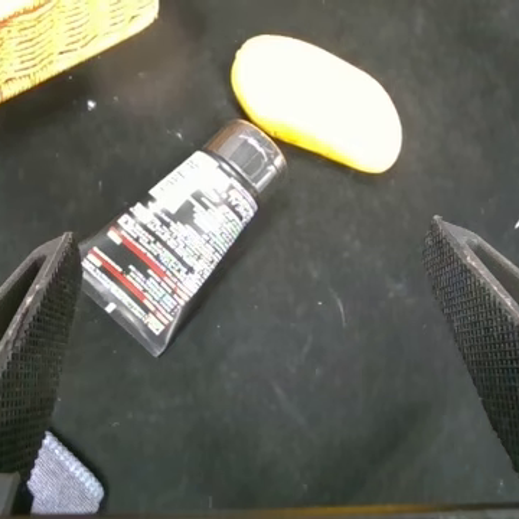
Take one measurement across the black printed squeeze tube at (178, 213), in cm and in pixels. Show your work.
Physical size ≈ 12.9 cm
Edge pixels: (111, 316), (240, 121)
Size in the image = √((240 - 111)² + (316 - 121)²) = 234 px
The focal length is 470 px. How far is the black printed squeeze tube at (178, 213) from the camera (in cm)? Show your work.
Distance from the camera = focal length × physical size / size in the image = 470 × 12.9 / 234 = 25.9 cm
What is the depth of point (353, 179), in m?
0.319
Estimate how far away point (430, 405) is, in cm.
28.4
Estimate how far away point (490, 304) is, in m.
0.092
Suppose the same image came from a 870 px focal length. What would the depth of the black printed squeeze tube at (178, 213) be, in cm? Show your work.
Distance from the camera = focal length × physical size / size in the image = 870 × 12.9 / 234 = 48.0 cm
